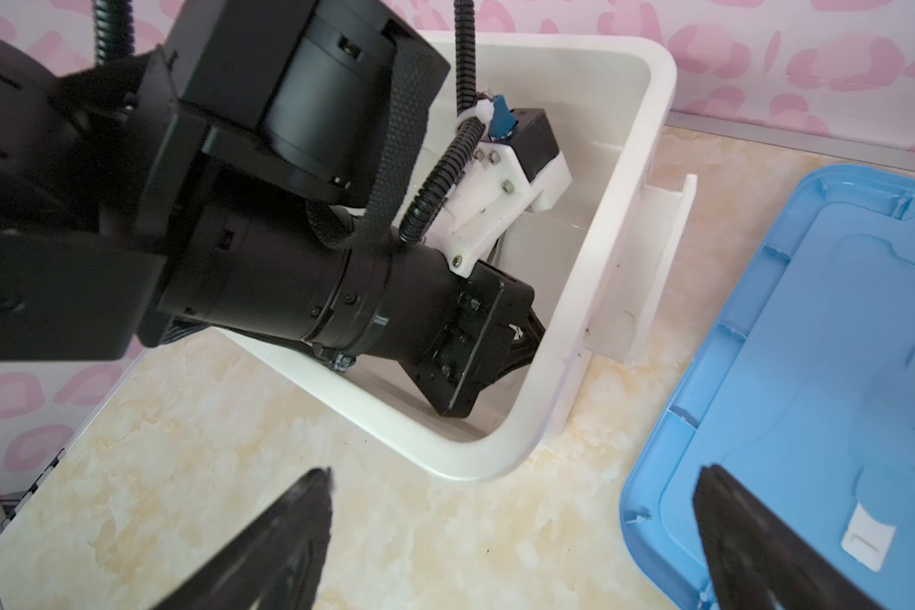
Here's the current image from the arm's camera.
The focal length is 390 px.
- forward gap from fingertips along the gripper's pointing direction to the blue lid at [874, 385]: 5.2 inches
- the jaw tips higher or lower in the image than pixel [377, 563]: higher
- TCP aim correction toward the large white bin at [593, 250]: 1.5 inches right; 0.7 inches up
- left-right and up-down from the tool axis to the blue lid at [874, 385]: 9.6 inches right; 3.7 inches down
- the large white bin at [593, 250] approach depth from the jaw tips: 3.7 inches
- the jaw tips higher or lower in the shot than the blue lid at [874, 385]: lower
